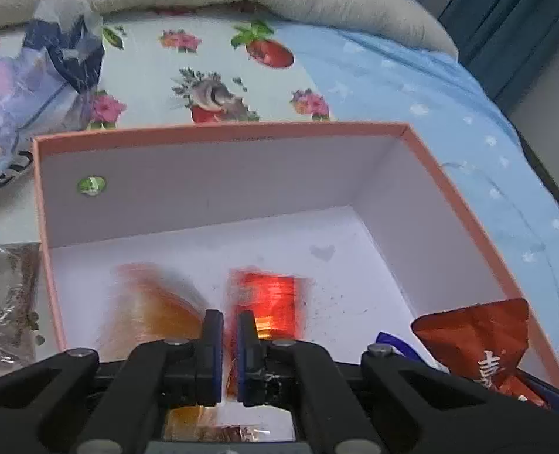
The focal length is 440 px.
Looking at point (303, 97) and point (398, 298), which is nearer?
point (398, 298)

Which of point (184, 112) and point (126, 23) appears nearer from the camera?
point (184, 112)

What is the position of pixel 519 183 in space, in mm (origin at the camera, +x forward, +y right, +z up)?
(667, 413, 71)

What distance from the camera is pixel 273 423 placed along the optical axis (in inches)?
11.69

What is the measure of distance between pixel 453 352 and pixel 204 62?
445 millimetres

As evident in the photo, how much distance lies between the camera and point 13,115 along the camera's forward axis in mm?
279

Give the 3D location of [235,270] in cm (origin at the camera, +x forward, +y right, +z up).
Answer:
(36.0, -3.6, -3.6)

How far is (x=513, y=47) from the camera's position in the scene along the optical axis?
1836mm

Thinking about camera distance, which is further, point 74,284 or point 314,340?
point 314,340

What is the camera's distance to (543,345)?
28.1cm

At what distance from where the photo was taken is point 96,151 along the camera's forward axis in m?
0.25

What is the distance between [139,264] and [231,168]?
0.10 m

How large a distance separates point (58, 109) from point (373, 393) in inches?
12.73

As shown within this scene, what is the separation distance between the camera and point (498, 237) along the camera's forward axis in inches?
21.29

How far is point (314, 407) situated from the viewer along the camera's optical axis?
75 mm

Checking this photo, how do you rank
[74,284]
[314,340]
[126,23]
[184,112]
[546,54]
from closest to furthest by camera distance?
[74,284] → [314,340] → [184,112] → [126,23] → [546,54]

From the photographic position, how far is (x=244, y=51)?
55.2 centimetres

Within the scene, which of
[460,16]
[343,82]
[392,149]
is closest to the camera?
[392,149]

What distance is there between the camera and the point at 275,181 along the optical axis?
0.36 m

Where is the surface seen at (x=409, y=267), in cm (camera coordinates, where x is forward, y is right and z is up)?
(40.2, 12.4, -3.8)

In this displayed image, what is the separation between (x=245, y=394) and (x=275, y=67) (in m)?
0.52

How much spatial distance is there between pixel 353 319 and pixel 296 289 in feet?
0.23

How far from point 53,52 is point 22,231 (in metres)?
0.15
